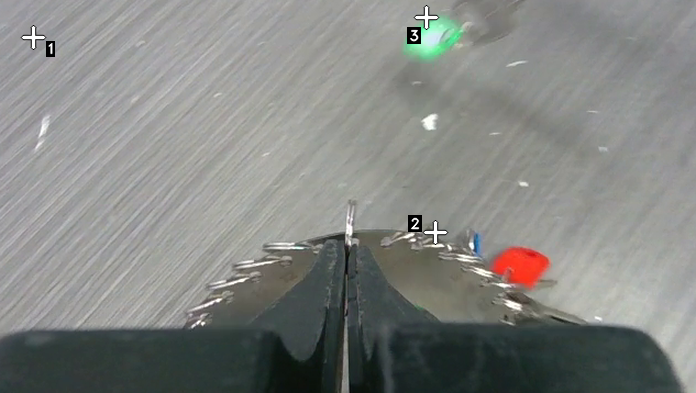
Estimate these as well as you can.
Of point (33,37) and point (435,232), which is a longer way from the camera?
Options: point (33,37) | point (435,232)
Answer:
point (33,37)
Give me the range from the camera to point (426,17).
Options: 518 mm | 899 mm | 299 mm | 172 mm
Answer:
299 mm
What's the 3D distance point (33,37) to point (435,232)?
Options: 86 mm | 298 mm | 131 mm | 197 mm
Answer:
298 mm
